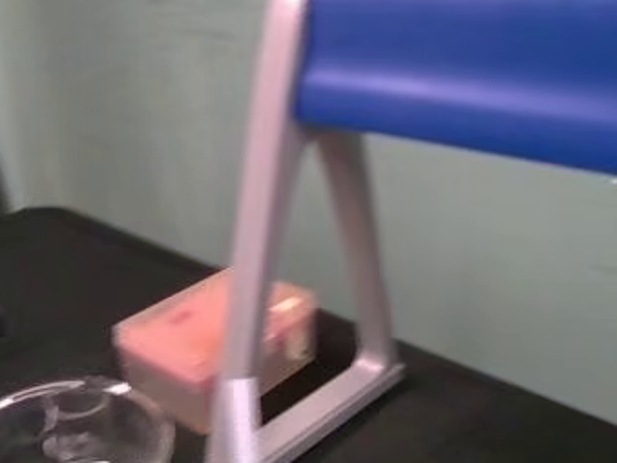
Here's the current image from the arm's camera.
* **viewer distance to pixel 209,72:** 101 centimetres
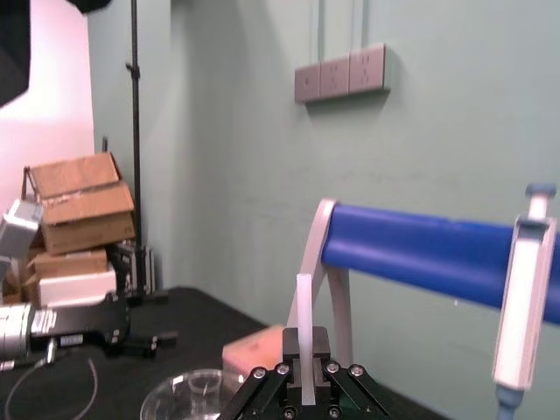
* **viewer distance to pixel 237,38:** 110 centimetres
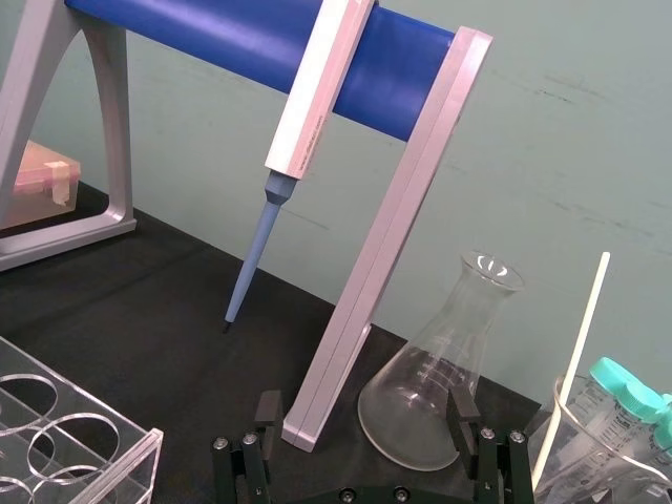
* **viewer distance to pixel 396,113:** 25 centimetres
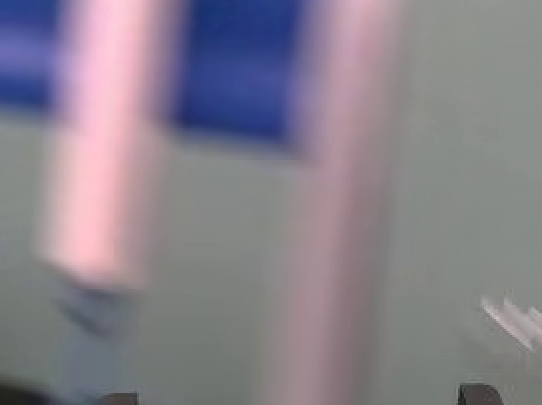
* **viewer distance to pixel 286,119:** 25 centimetres
